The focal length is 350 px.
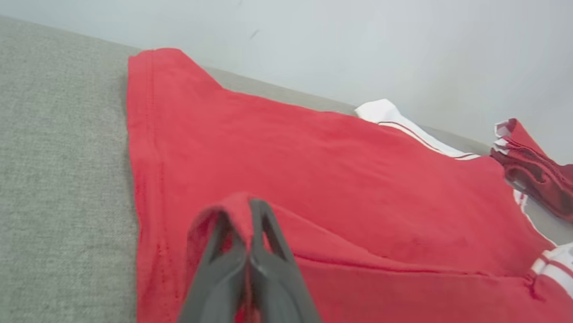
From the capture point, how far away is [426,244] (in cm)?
26.8

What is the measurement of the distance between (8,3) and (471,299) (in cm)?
58.2

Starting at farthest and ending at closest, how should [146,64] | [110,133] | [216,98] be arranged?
[216,98], [146,64], [110,133]

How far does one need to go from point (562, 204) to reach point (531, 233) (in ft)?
0.477

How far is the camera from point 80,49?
0.267 meters

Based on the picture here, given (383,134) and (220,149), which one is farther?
(383,134)

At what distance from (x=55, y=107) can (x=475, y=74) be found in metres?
0.818

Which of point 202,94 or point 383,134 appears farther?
point 383,134

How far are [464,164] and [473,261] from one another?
179 mm

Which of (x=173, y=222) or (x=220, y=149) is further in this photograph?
(x=220, y=149)

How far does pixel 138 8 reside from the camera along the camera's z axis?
470 mm

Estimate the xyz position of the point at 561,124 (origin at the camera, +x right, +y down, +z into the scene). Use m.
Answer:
(0.731, -0.096, 1.022)

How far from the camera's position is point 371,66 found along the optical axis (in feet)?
2.240

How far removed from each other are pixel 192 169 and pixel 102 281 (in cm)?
9.2

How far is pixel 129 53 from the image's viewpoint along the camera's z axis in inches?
11.92

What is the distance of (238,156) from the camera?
24.1cm

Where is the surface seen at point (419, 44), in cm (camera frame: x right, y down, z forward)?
(24.2, -21.2, 69.5)

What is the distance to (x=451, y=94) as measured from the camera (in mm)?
811

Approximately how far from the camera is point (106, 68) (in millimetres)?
259

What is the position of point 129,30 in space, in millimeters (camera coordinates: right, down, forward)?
(-224, -189, 480)

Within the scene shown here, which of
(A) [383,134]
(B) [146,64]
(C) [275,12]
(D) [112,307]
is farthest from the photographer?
(C) [275,12]

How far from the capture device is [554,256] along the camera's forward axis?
0.293 metres

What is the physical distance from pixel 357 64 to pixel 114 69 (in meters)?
0.494
